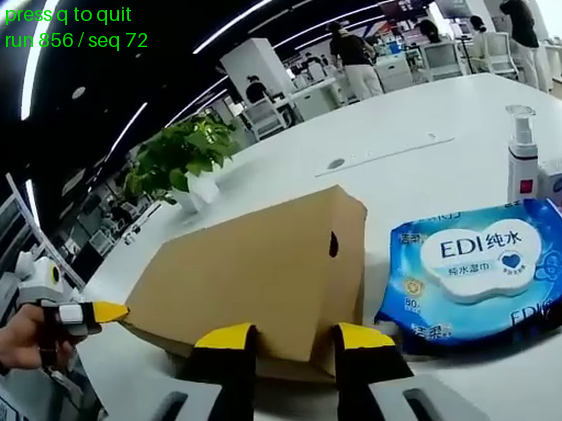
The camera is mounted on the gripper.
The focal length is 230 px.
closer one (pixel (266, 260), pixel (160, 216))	pixel (266, 260)
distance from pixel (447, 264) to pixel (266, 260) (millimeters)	134
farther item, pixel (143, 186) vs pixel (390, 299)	pixel (143, 186)
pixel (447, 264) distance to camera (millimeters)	136
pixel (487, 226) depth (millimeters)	134
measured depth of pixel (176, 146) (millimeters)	594
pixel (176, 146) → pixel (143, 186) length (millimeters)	154
